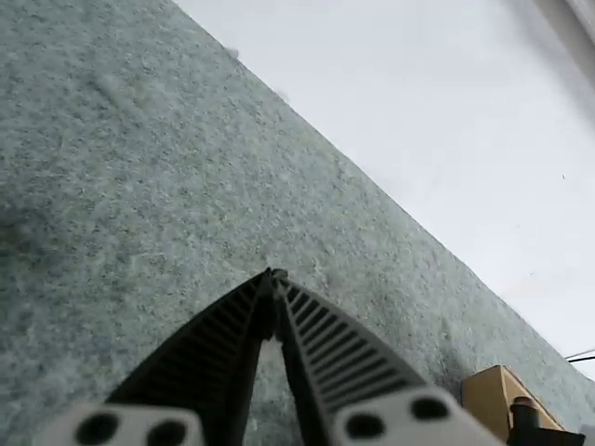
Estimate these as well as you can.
pixel [415, 81] depth value = 407 mm
pixel [142, 88] depth value = 285 mm
pixel [550, 347] depth value = 627 mm
pixel [217, 312] depth value = 112 mm
pixel [350, 281] depth value = 337 mm
pixel [494, 239] depth value = 523 mm
